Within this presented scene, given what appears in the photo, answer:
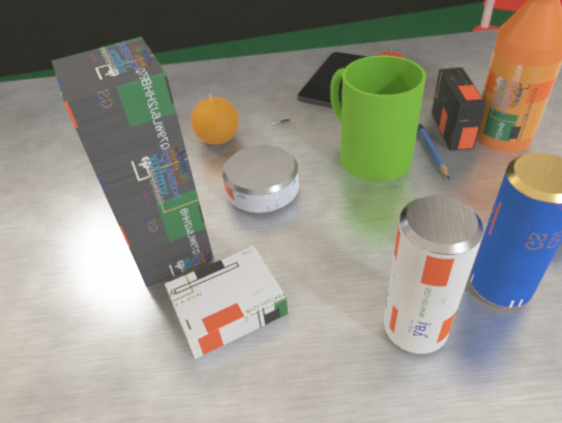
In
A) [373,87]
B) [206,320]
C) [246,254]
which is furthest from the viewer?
[373,87]

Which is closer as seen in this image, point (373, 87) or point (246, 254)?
point (246, 254)

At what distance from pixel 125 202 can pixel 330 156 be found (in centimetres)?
27.9

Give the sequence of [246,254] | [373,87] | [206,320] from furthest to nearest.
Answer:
[373,87] > [246,254] > [206,320]

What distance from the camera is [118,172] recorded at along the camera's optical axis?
359 millimetres

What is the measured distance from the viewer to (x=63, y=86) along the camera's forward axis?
1.057ft

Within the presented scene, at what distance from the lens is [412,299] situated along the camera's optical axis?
338mm

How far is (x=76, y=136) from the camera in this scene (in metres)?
0.645

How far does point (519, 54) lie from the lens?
0.481 metres

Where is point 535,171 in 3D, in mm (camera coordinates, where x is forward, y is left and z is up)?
(337, -182, 28)

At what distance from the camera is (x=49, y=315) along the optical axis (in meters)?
0.438

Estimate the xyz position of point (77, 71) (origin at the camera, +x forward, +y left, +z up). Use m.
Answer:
(0.337, 0.149, 0.102)

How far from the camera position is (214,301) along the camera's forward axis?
404 millimetres

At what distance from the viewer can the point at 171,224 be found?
0.417 metres

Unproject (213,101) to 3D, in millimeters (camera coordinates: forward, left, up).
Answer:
(579, 84, 137)

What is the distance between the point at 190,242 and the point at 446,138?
33.8 cm

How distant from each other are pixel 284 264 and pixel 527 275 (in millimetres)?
211

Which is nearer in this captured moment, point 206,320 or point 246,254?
point 206,320

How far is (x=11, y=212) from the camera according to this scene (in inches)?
21.39

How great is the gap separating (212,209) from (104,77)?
0.222m

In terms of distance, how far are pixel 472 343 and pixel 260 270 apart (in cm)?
18.8

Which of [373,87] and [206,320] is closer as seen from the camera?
[206,320]

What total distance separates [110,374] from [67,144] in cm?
36.2
